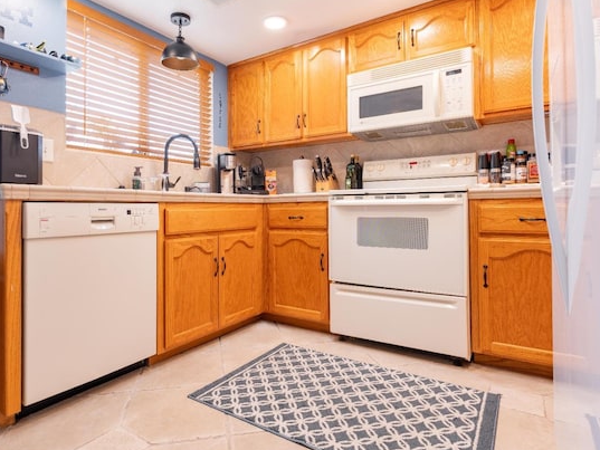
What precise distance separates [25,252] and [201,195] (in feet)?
3.05

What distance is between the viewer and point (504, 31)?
2242 millimetres

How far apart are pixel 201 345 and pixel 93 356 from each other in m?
0.75

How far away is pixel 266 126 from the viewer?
3104 millimetres

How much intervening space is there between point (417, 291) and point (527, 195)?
71cm

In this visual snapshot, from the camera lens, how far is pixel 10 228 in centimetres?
130

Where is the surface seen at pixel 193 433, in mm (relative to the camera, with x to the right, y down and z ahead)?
(-382, 750, 1346)

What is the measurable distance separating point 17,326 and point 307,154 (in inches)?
93.6

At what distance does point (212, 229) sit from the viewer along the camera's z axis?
221cm

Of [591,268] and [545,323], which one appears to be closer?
[591,268]

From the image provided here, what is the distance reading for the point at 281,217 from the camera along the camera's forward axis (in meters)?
2.61

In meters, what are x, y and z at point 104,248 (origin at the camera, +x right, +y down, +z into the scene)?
(-0.85, 0.10, 1.60)

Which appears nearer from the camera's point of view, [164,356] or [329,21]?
[164,356]

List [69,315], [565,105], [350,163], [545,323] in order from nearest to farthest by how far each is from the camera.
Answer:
[565,105]
[69,315]
[545,323]
[350,163]

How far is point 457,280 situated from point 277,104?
6.26ft

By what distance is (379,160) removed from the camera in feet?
9.40

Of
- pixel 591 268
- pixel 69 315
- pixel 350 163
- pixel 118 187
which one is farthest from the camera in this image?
pixel 350 163

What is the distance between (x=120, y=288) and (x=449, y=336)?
64.5 inches

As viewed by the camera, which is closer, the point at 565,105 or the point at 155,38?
the point at 565,105

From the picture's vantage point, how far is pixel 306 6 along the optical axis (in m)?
2.44

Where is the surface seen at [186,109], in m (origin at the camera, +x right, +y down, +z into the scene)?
(-0.90, -0.90, 2.95)

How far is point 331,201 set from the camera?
7.82 feet

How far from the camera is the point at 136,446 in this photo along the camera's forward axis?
127cm
